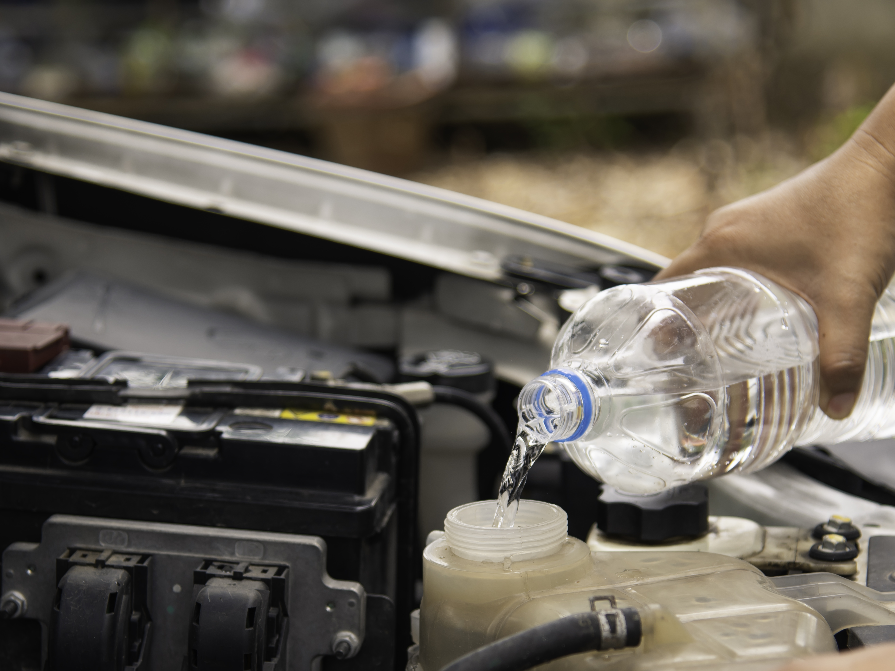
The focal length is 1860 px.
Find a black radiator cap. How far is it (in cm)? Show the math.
Pixel: (654, 514)
Edges: (599, 515), (706, 511)
Size in the image = sqrt((706 - 599)^2 + (515 - 511)^2) = 107 px
Real size ≈ 4.7 cm
Distance = focal length * real size / size in the image = 1860 * 4.7 / 107 = 81.7 cm
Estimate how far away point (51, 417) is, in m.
0.81
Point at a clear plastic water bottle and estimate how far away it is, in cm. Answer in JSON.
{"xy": [762, 369], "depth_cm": 91.3}
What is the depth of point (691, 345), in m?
0.90
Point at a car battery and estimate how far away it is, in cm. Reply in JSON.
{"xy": [112, 480], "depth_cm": 79.9}
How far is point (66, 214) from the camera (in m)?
1.08
